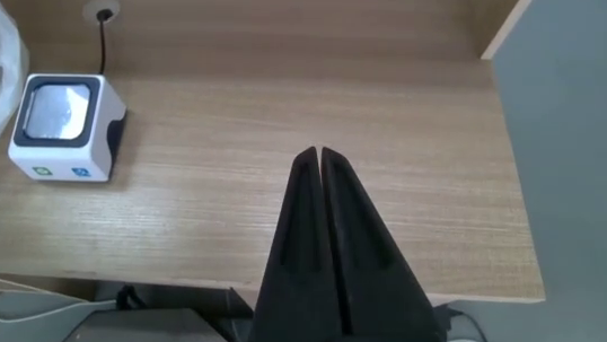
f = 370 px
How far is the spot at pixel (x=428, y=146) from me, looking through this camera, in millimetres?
489 mm
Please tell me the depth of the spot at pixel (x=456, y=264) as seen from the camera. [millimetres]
423 mm
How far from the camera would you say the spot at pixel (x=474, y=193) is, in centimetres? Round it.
46 cm
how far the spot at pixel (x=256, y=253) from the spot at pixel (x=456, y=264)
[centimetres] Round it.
23 cm
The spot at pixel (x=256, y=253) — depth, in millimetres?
413 mm
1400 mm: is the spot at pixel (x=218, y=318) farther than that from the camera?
nope
